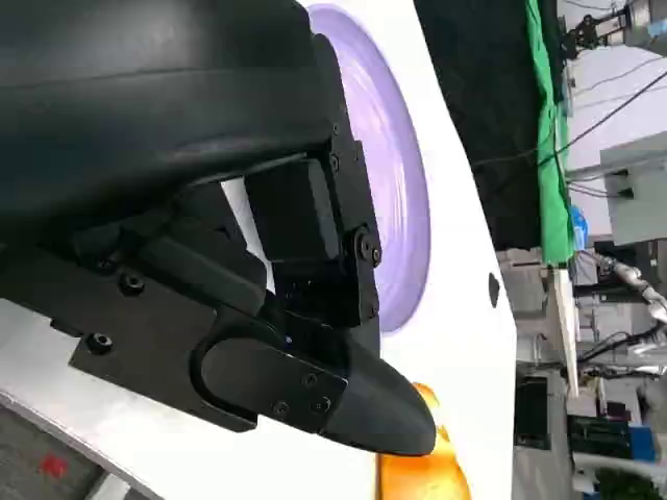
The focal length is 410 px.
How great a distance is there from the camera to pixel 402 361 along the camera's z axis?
1.075ft

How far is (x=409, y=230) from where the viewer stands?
340mm

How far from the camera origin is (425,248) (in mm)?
340

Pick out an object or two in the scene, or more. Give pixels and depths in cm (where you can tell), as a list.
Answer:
- roll [422, 474]: 26.8 cm
- plate [402, 198]
